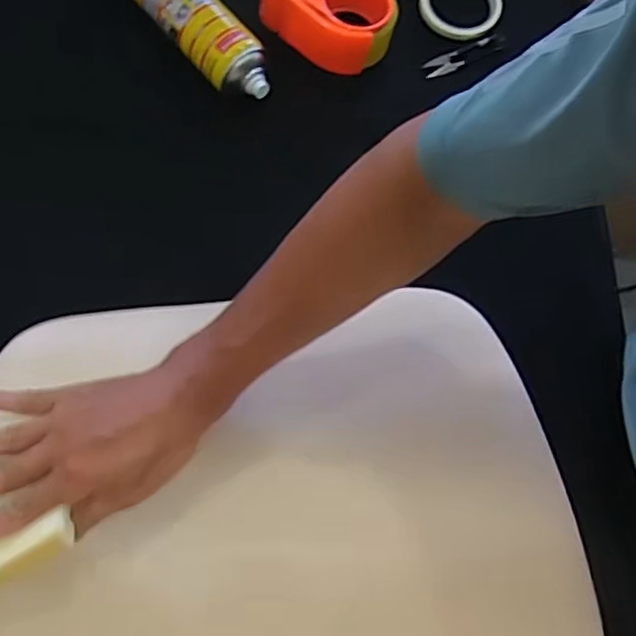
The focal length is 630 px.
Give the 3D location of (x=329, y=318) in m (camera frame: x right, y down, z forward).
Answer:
(0.006, -0.001, 0.442)

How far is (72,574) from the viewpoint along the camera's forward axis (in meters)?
0.449

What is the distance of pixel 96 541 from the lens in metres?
0.455

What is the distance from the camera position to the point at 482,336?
54.9 cm

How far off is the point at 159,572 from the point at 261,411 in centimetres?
13.7

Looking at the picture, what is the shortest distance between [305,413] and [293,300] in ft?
0.394

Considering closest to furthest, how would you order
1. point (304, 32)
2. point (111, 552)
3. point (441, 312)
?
point (111, 552) → point (441, 312) → point (304, 32)

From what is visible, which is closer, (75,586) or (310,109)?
(75,586)

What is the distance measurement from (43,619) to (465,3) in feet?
2.470

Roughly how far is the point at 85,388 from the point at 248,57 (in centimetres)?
37.3

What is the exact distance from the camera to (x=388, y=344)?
540 mm

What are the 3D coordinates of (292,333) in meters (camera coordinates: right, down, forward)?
(-0.019, 0.009, 0.438)

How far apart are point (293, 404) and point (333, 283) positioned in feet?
0.415

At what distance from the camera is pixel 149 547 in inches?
18.36

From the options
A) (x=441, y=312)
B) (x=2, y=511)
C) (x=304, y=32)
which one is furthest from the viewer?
(x=304, y=32)

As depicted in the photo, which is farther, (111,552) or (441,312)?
(441,312)

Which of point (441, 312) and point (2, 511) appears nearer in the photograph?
point (2, 511)

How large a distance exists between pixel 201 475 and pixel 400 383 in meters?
0.173

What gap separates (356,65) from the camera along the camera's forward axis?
688mm

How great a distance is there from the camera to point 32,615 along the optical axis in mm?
438

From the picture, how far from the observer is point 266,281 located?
42.8cm

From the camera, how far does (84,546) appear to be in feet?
1.483

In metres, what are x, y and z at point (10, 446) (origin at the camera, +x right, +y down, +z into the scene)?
(-0.214, 0.088, 0.429)
